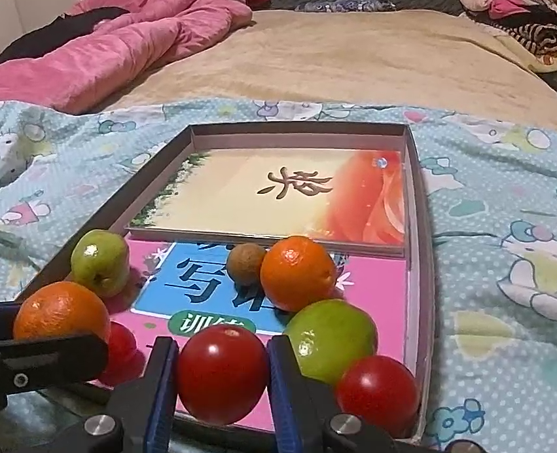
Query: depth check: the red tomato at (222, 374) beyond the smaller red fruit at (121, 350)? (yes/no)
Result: No.
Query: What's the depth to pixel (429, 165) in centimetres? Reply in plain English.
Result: About 35.0 cm.
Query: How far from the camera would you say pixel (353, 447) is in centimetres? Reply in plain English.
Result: It's about 7.0 cm away.
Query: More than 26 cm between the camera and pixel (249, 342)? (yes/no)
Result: No.
